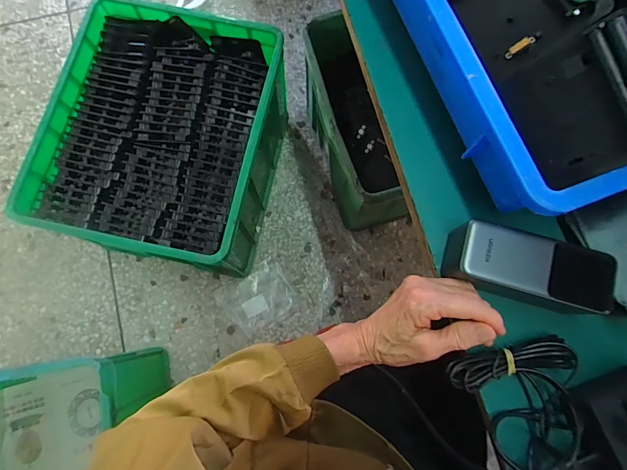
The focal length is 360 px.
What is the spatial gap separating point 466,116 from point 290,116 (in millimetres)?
989

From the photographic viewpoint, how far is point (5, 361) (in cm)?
107.2

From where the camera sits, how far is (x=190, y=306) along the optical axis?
43.37 inches

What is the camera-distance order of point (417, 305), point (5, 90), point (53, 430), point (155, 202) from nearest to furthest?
1. point (417, 305)
2. point (155, 202)
3. point (53, 430)
4. point (5, 90)

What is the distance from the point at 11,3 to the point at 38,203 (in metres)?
1.135

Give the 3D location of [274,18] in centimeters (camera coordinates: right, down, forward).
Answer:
(-14.9, -83.1, 137.8)

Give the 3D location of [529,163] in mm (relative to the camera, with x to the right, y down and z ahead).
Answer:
(168, -56, 280)

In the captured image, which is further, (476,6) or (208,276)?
(208,276)

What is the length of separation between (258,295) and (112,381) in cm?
45.7

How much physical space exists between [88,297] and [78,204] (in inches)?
16.30

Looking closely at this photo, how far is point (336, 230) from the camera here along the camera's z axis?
46.06 inches

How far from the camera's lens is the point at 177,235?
31.75 inches

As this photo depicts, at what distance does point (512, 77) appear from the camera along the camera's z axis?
338 millimetres

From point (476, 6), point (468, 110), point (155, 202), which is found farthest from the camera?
point (155, 202)

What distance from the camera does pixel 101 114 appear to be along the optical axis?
87.3 cm

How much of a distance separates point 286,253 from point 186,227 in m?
0.392

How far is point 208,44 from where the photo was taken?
0.974 meters

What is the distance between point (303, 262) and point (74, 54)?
81.0 cm

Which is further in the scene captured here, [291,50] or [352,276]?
[291,50]

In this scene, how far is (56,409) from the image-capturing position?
102.1 centimetres

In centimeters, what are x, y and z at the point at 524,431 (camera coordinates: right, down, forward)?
(19.2, 17.8, 32.5)

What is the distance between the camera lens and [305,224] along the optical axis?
3.837ft

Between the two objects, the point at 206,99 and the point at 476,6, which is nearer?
the point at 476,6
